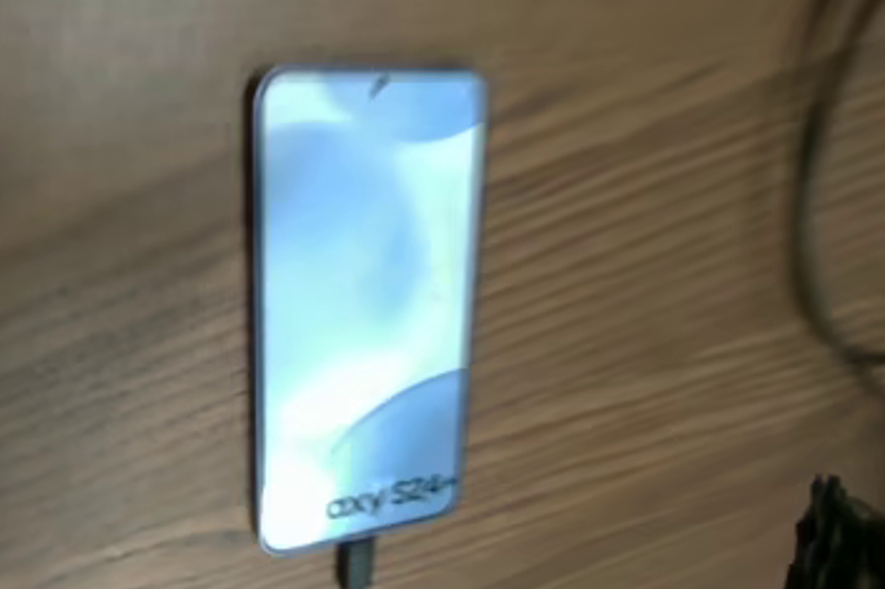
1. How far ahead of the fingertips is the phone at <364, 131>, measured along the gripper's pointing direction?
Looks like 16.3 cm.
